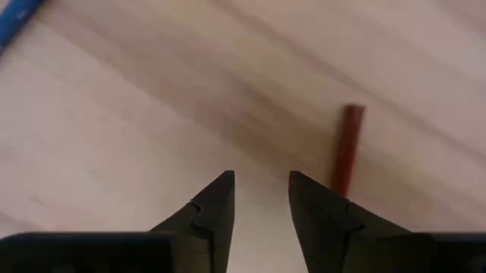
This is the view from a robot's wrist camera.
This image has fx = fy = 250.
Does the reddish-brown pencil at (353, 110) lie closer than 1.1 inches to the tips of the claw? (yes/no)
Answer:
no
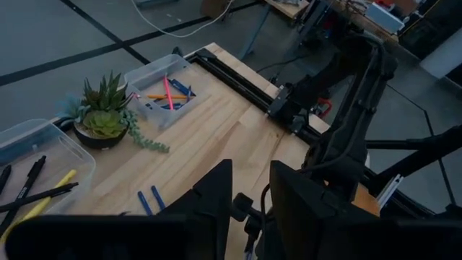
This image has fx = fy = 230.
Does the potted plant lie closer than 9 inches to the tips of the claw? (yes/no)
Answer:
no
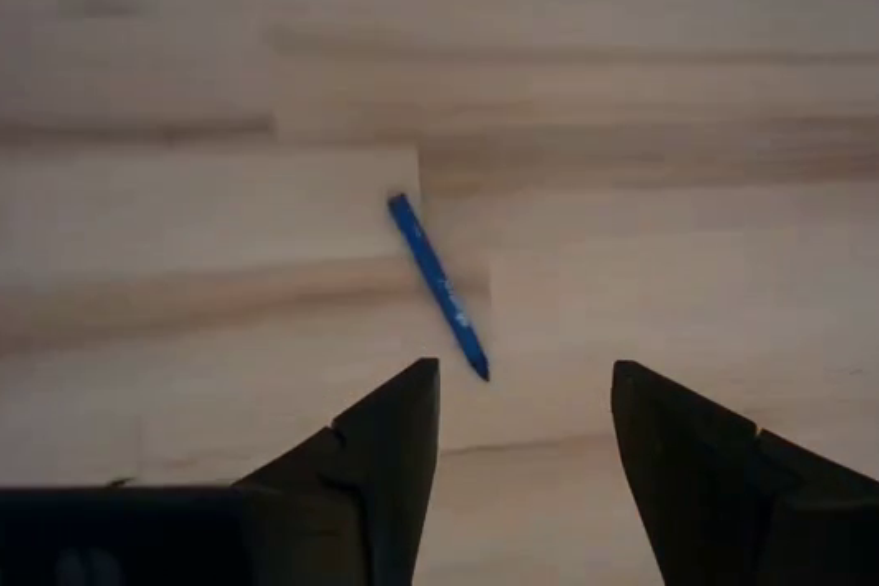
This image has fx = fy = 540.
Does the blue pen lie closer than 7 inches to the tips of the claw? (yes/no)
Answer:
yes
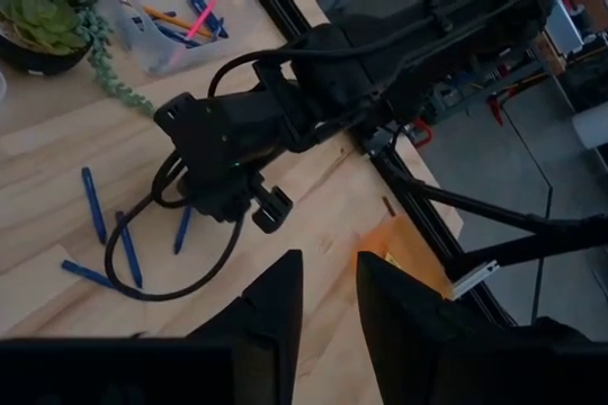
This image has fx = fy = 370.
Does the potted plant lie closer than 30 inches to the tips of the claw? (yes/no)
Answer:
yes
